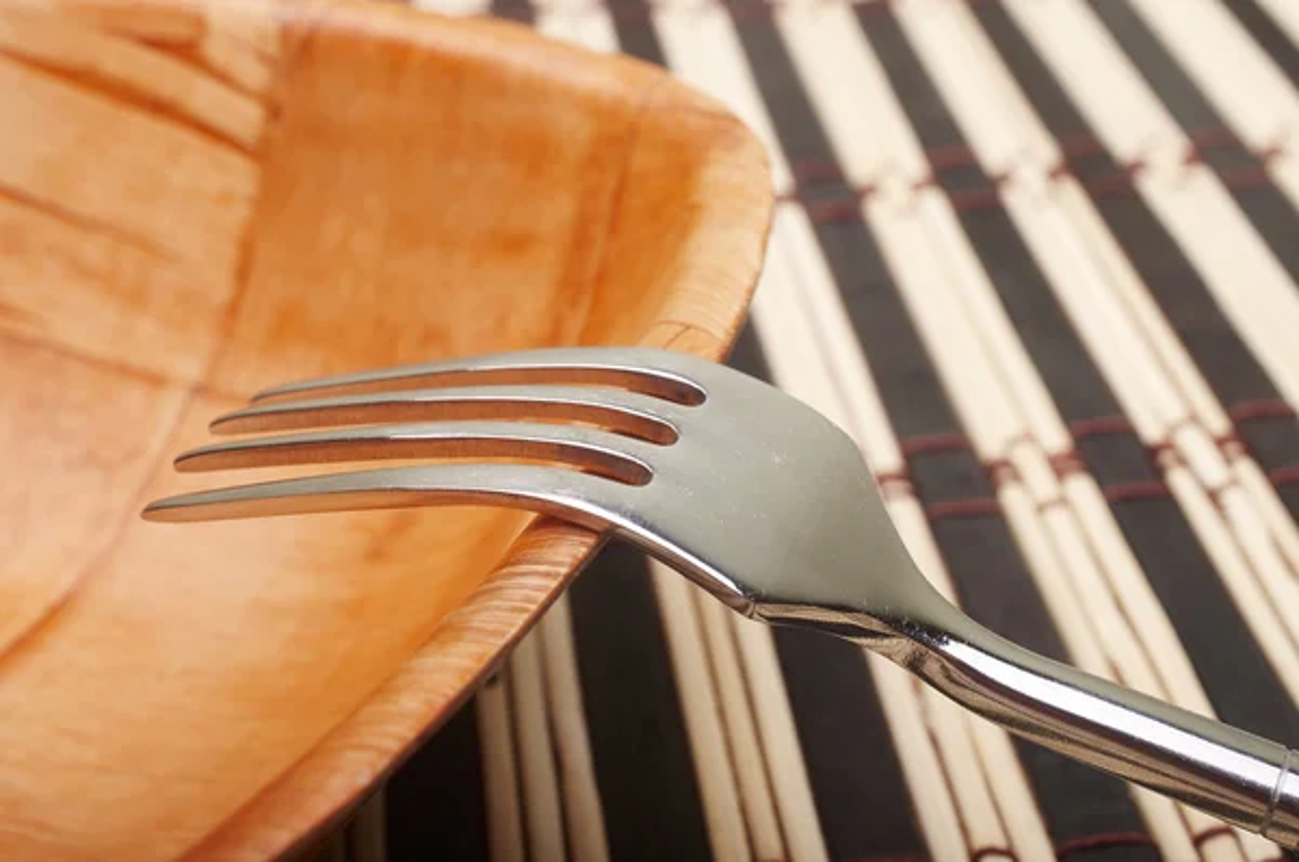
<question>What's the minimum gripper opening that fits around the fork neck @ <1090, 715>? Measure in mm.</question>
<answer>7 millimeters</answer>
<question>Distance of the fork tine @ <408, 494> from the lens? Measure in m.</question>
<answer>0.178 meters</answer>
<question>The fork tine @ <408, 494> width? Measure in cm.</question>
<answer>0.4 centimeters</answer>
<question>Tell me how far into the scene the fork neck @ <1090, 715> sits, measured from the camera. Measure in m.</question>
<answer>0.168 meters</answer>
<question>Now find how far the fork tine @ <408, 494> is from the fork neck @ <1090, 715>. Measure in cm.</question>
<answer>6.3 centimeters</answer>
